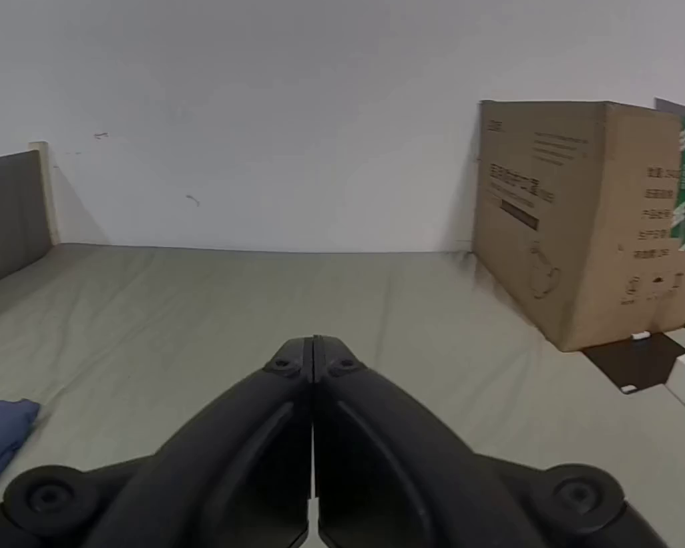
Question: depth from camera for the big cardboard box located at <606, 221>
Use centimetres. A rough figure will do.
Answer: 60 cm

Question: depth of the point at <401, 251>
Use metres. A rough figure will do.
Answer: 1.26 m

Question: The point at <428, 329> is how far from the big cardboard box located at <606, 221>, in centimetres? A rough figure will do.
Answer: 42 cm

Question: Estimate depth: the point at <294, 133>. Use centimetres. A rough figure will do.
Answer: 108 cm

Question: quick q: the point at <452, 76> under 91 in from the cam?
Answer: yes

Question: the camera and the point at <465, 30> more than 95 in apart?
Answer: no

